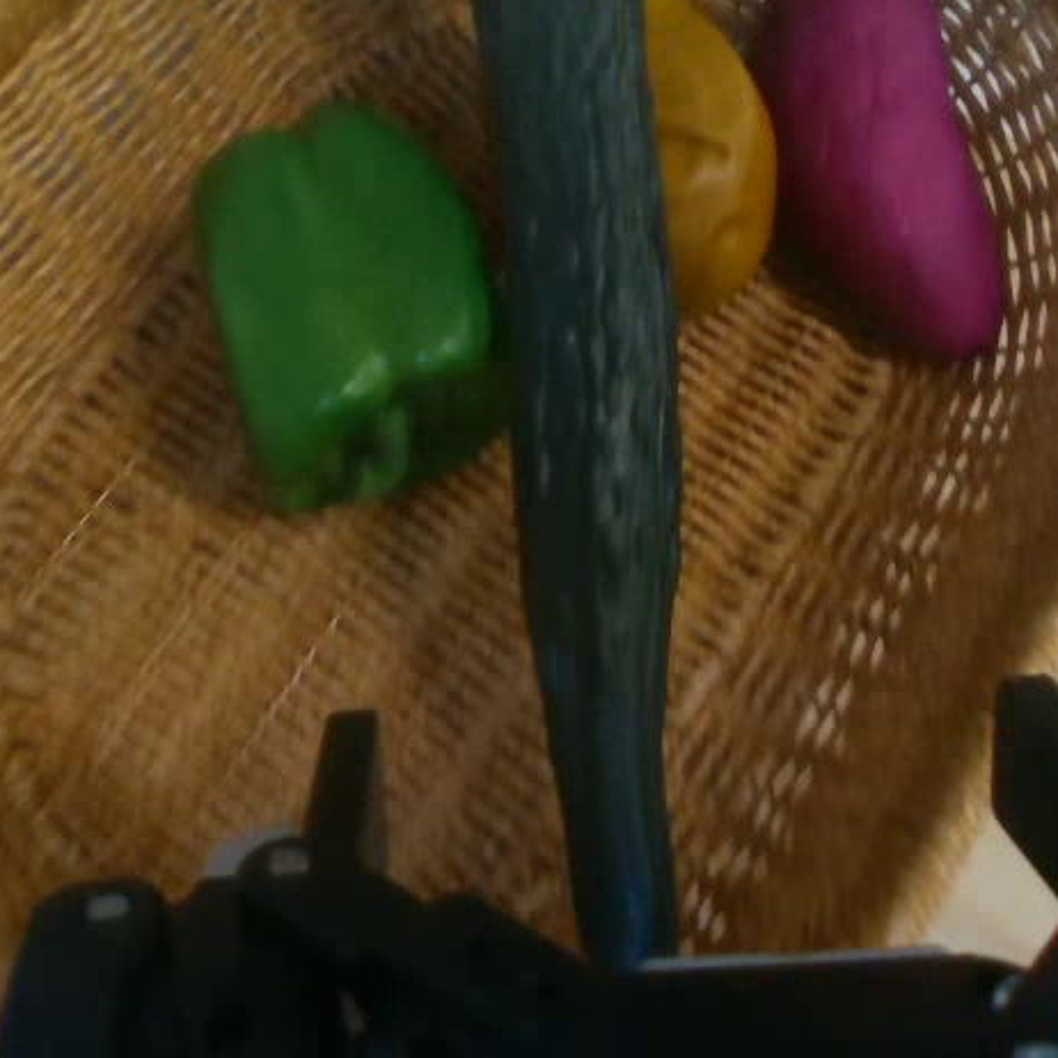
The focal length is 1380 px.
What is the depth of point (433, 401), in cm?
29.1
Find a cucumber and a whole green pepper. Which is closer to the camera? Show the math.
Cucumber: pixel (589, 269), depth ≈ 25.0 cm
Whole green pepper: pixel (340, 234), depth ≈ 29.1 cm
Depths: 25.0 < 29.1
Closer to the camera: cucumber
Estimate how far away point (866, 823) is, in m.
0.27
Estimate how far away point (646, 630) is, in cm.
25.0
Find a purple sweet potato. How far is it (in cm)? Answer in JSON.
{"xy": [882, 198], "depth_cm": 32.8}
